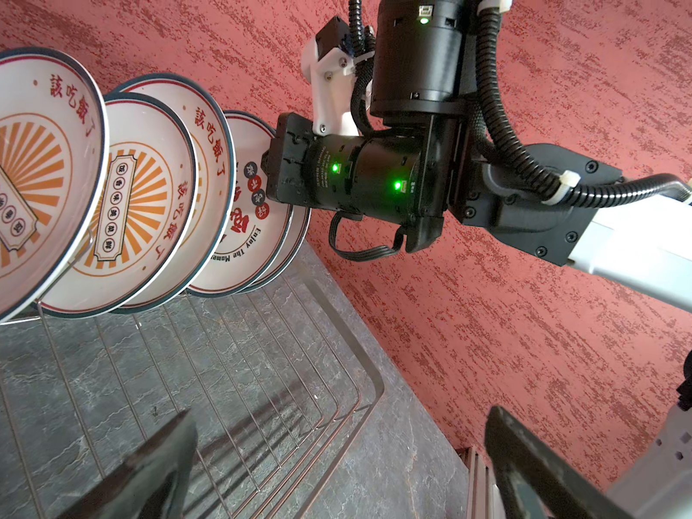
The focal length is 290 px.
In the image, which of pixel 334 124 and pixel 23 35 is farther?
pixel 23 35

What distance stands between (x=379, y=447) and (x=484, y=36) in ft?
1.51

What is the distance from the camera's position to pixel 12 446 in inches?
7.22

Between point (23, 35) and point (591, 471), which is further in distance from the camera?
point (591, 471)

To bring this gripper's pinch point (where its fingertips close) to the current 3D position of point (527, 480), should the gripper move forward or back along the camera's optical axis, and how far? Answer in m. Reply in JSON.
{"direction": "back", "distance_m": 0.019}

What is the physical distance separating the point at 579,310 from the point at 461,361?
0.24 m

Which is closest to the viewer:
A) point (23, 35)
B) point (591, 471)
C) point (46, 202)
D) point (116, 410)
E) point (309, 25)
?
point (46, 202)

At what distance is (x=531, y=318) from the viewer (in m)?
0.60

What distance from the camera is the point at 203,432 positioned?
26.9 cm

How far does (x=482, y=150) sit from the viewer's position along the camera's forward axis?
0.17m

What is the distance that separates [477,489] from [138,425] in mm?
575

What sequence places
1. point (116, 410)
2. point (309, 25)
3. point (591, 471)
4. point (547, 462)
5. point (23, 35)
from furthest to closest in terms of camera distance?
point (591, 471) → point (309, 25) → point (23, 35) → point (116, 410) → point (547, 462)

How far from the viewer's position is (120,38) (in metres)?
0.36

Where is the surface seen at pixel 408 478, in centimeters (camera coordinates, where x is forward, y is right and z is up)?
(43.3, 9.1, -30.1)

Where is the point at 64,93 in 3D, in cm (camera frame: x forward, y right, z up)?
(19.1, -18.8, 10.4)

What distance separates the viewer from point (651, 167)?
1.704 feet

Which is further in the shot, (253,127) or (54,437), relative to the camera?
(253,127)

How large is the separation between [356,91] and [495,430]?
235mm

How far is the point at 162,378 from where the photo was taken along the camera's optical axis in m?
0.27

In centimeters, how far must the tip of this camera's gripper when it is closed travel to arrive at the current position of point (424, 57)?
17.7

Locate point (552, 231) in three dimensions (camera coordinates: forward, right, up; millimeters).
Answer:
(175, 122, 16)

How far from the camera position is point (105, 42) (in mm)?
357

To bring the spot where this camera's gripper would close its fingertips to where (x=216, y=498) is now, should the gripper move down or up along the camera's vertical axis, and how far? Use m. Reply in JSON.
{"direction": "down", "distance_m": 0.138}

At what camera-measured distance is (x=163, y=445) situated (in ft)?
0.25

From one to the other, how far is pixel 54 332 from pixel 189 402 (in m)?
0.12

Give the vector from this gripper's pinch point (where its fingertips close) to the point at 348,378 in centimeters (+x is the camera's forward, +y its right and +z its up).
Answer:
(38.8, 0.6, -13.3)

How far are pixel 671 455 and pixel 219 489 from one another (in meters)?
0.37
